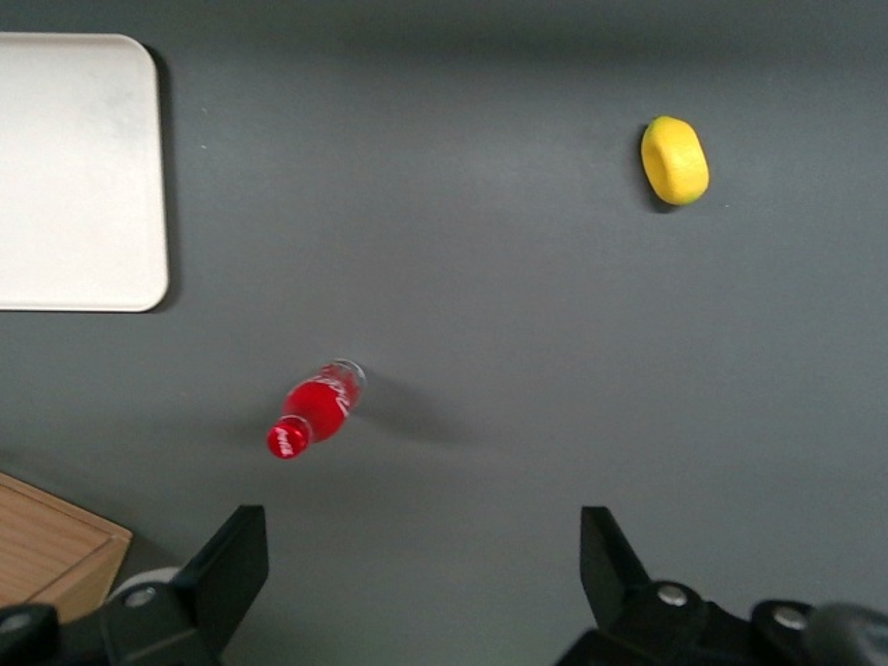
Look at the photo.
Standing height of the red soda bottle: 18.1cm
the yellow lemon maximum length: 8.7cm
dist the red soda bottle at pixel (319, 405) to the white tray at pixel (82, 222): 33.9cm
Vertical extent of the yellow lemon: 4.9cm
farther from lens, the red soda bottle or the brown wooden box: the brown wooden box
